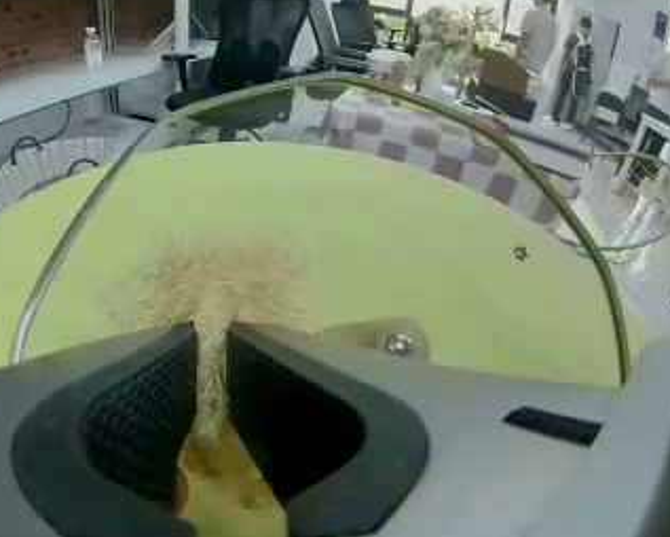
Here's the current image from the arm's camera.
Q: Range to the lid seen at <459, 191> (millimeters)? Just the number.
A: 394
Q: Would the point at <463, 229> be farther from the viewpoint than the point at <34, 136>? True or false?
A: false
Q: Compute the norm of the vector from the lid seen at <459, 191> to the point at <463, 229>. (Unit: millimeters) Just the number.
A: 81
